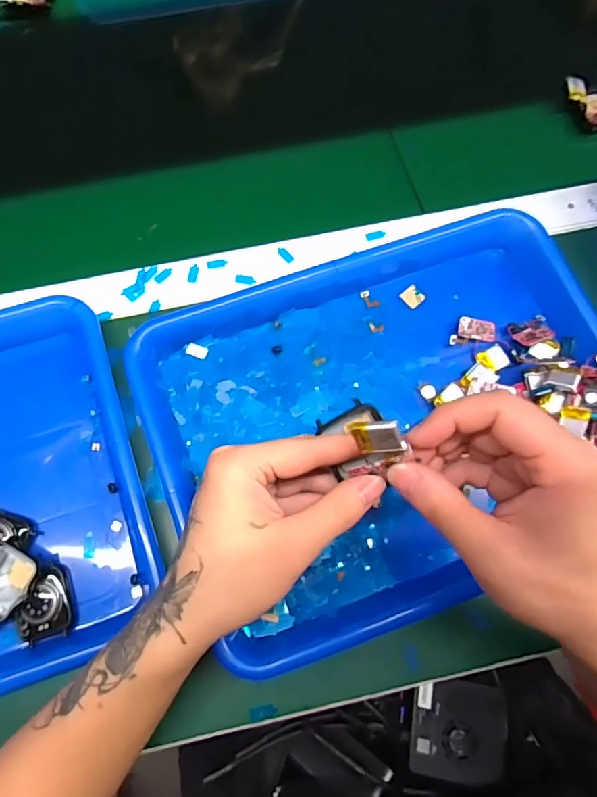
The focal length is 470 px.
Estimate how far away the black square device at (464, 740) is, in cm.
37.6
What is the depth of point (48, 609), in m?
0.30
